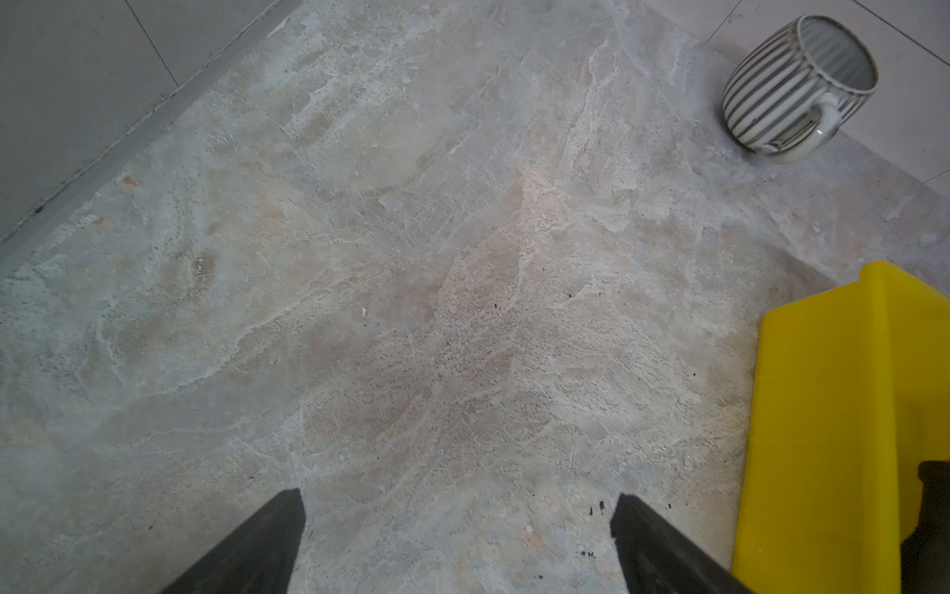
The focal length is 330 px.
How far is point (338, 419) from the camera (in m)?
0.184
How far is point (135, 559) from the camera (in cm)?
14.9
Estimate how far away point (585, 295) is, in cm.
24.3
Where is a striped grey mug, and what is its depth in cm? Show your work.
Pixel: (803, 83)
Edges: (756, 48), (837, 129)
Apparent size = √((837 − 756)² + (129 − 48)²) = 115 px
Physical size ≈ 9.5 cm
Distance = focal length × physical size ÷ apparent size = 330 × 9.5 ÷ 115 = 27.3 cm
